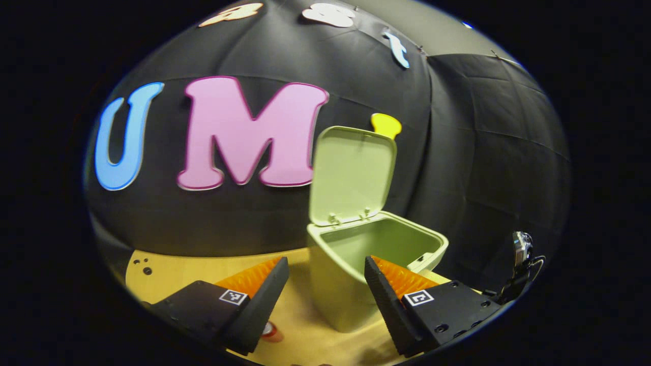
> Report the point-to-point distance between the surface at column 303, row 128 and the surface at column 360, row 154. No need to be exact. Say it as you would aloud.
seven inches
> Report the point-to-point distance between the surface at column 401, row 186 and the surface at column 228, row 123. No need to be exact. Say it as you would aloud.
twenty-nine inches
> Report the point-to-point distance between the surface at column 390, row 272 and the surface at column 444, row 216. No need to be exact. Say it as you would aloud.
thirty-three inches
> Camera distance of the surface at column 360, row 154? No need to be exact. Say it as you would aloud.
eleven inches
